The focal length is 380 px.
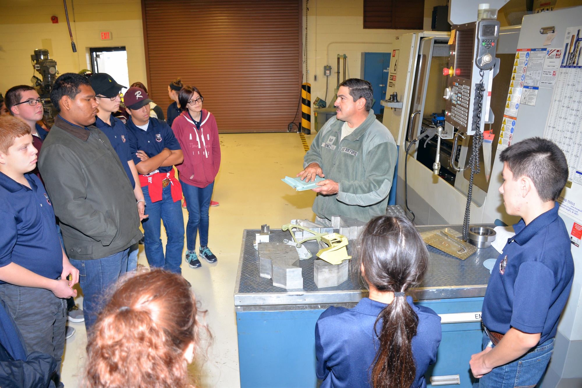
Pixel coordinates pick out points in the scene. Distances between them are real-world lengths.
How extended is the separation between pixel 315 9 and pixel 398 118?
5.43 meters

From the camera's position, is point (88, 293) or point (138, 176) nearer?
point (88, 293)

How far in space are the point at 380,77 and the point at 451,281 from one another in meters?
7.53

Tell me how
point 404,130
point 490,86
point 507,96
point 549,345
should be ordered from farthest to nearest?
point 404,130, point 507,96, point 490,86, point 549,345

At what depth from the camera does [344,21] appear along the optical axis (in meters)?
8.66

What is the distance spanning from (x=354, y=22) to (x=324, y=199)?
7.29 meters

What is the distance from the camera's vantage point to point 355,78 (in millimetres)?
2484

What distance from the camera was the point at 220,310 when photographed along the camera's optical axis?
2943mm

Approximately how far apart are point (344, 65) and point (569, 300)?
7.71 meters

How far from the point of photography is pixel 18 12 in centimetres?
853

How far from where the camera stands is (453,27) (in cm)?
221

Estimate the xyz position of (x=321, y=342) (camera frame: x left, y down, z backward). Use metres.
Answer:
(-0.09, 0.43, -1.11)

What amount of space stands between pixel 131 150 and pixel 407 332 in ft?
7.79

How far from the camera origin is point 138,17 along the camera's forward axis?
872 cm

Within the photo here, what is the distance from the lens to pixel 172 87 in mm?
4617

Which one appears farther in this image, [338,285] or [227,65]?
[227,65]

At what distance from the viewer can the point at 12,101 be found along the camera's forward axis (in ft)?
8.53

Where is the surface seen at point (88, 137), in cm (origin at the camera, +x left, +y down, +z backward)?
(104, -29, -197)

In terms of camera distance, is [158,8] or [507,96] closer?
[507,96]

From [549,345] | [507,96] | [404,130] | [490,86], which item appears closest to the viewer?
[549,345]

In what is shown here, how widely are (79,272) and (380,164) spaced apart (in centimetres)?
178

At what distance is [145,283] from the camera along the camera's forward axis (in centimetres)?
91

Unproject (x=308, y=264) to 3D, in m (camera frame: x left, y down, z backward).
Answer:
(-0.09, 0.35, -1.90)
